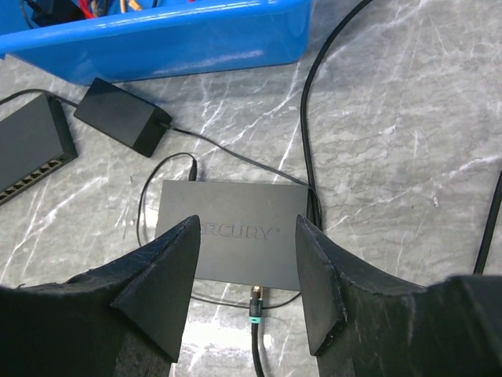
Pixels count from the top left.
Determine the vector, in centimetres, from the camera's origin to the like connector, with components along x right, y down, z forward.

[-0.2, 10.9, 29.4]

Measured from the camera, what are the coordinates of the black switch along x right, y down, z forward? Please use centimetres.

[-2.2, 4.5, 30.5]

